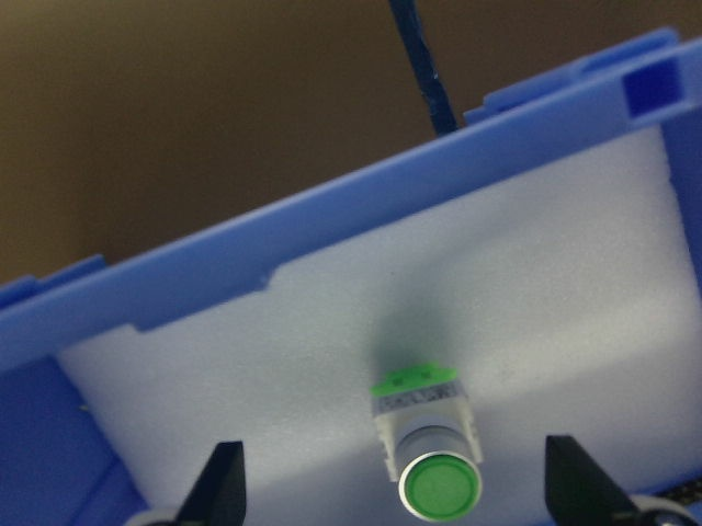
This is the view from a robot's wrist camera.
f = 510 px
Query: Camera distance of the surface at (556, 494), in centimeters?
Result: Around 13.8 cm.
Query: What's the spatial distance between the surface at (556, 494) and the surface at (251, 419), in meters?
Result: Around 0.171 m.
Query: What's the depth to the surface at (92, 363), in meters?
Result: Around 0.262 m.
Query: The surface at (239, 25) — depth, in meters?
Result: Around 0.239 m.
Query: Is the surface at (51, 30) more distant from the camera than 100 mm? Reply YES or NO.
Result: YES.
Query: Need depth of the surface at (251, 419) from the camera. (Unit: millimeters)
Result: Around 268 mm.
